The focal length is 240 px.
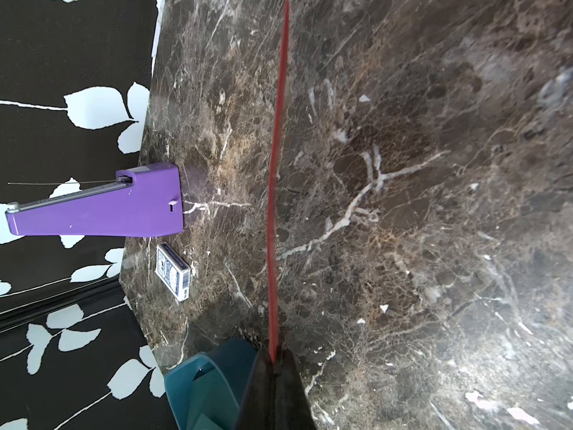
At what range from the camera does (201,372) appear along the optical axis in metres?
0.433

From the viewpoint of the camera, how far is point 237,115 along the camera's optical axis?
28.6cm

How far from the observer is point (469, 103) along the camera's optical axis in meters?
0.162

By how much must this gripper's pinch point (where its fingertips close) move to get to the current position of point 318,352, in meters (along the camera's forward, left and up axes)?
(0.177, -0.040, -0.091)

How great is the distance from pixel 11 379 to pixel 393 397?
0.814 meters

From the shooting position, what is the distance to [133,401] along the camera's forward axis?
588 mm

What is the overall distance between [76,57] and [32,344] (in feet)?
2.163

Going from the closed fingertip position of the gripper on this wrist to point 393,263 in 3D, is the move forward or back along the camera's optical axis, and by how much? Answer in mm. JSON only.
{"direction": "forward", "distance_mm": 112}

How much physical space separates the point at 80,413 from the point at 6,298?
1.014 ft

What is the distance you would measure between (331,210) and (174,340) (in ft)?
1.596

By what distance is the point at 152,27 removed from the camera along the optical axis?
37.7 centimetres

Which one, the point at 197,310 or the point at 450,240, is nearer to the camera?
the point at 450,240

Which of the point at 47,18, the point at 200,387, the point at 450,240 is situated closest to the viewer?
the point at 450,240

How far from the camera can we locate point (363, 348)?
0.235 meters

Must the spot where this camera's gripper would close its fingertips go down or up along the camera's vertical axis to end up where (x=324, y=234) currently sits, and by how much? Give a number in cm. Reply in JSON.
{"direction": "up", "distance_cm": 3.5}

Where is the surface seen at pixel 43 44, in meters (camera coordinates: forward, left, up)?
(0.307, 0.327, 0.213)

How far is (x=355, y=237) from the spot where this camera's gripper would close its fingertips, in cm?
14.8

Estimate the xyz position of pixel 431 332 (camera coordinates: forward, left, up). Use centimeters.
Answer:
(19.6, -11.4, -8.7)

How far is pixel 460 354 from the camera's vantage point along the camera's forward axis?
187 mm

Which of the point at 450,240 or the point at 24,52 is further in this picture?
the point at 24,52

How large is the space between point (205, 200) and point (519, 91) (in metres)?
0.329

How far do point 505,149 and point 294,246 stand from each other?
180mm

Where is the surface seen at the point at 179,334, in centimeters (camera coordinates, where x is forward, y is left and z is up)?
(49.6, 23.1, -23.8)

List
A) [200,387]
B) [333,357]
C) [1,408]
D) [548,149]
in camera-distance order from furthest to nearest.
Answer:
[1,408] > [200,387] > [333,357] > [548,149]

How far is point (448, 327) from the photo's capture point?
0.189 metres

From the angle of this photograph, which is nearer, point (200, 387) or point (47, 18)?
point (47, 18)

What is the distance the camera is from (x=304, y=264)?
262 millimetres
